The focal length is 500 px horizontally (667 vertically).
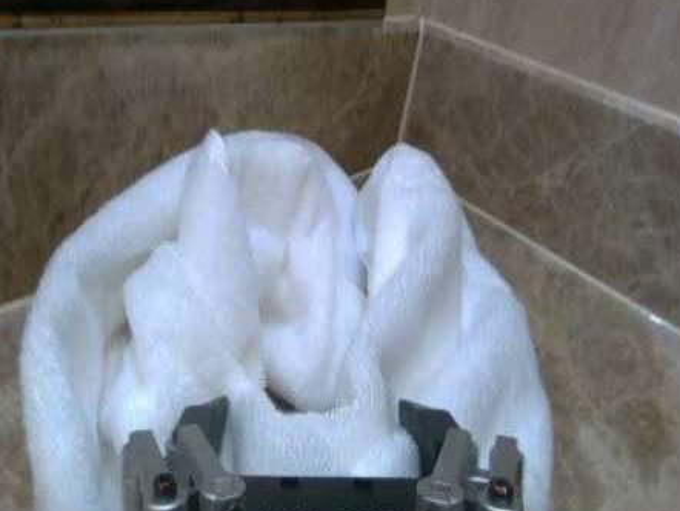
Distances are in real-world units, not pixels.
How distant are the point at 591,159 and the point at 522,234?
0.251ft

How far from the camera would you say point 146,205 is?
0.220 meters

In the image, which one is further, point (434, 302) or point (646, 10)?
point (646, 10)

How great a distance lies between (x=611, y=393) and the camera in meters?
0.361

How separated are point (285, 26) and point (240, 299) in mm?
224

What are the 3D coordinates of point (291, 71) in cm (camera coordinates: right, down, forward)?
(-3.9, -10.9, 39.6)

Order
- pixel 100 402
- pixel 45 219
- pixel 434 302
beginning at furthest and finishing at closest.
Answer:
pixel 45 219
pixel 434 302
pixel 100 402

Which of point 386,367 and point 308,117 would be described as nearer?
point 386,367

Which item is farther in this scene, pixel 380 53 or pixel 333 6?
pixel 380 53

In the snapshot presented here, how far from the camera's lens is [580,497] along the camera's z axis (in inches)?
11.27

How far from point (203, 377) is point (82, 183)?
6.23 inches

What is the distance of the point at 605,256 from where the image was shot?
0.458 meters

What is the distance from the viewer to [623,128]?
0.437m

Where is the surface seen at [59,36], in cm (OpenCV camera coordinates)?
(-15.1, -8.8, 25.5)

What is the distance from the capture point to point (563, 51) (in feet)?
1.521

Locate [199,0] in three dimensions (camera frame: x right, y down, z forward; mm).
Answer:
(-90, -121, 312)

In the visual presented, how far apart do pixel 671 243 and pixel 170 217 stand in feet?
1.311

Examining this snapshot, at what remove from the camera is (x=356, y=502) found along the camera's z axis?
12.9cm

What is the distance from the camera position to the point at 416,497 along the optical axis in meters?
0.128

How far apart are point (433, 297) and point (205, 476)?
0.415 feet

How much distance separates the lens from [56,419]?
17.0 centimetres

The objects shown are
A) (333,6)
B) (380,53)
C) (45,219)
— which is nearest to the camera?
(45,219)

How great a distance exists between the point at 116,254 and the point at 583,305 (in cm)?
37.6
